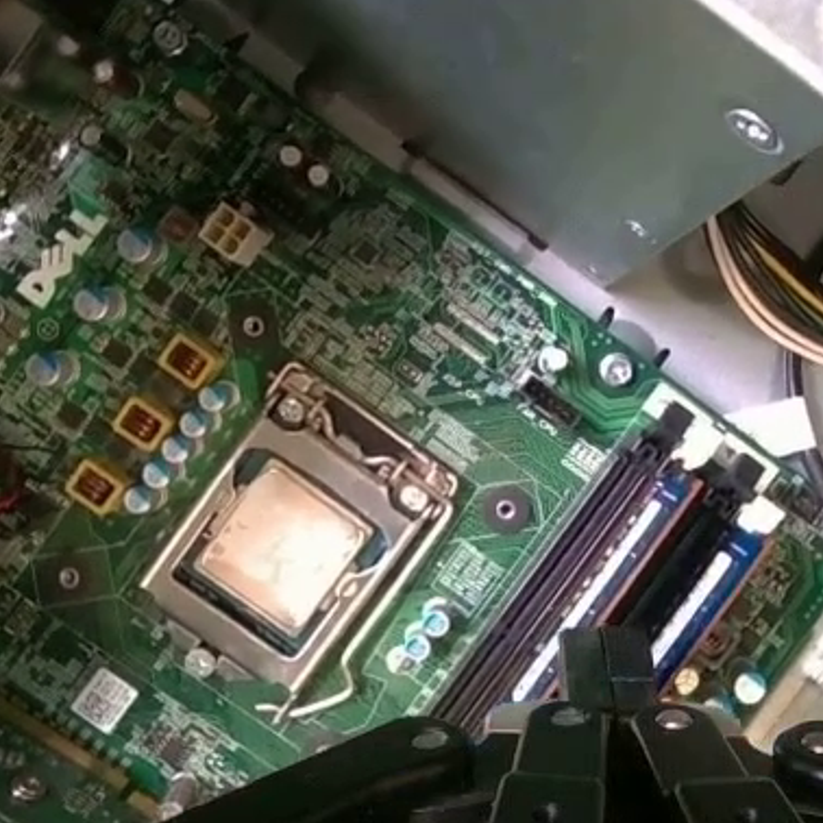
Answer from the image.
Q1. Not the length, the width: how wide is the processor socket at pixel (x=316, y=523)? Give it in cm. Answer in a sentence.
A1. A gripper closing on the processor socket at pixel (x=316, y=523) needs an opening of about 5 centimetres.

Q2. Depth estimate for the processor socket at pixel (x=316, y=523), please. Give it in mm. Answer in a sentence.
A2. The depth of the processor socket at pixel (x=316, y=523) is 203 millimetres.

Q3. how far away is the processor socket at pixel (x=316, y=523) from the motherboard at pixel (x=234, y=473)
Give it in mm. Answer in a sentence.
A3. The distance separating the motherboard at pixel (x=234, y=473) and the processor socket at pixel (x=316, y=523) is roughly 23 millimetres.

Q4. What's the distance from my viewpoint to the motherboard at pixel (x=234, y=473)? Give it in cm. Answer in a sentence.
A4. From the lens, the motherboard at pixel (x=234, y=473) is about 20 centimetres away.

